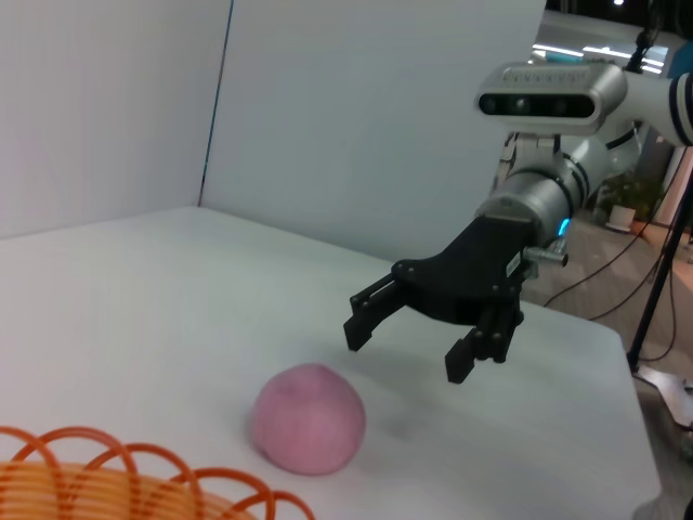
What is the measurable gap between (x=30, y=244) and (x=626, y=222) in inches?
152.97

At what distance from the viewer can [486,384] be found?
0.51 meters

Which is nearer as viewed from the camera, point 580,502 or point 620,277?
point 580,502

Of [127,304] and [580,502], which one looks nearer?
[580,502]

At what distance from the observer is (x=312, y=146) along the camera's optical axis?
0.84m

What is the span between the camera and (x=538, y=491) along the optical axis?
38.1 centimetres

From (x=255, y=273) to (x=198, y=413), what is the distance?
284 mm

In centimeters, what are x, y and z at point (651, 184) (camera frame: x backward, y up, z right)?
(-388.8, 45.8, 182.0)

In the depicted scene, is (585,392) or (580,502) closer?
(580,502)

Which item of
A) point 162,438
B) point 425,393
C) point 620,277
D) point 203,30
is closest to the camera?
point 162,438

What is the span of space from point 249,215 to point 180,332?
41.5 centimetres

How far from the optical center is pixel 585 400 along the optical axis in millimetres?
522

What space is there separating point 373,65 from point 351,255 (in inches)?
9.09

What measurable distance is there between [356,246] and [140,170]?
0.28 m

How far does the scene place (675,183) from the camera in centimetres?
381.6

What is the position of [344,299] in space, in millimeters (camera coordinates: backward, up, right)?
(-638, -35, 5)

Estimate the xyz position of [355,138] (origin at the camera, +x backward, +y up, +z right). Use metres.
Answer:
(-0.825, 0.156, 0.021)

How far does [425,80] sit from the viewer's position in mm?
788

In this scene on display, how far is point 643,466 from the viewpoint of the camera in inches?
17.19

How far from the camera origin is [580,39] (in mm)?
3387

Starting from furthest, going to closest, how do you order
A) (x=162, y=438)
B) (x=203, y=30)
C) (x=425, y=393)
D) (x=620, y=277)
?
(x=620, y=277), (x=203, y=30), (x=425, y=393), (x=162, y=438)

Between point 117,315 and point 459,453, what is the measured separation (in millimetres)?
264

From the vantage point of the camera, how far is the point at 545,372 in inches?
22.23
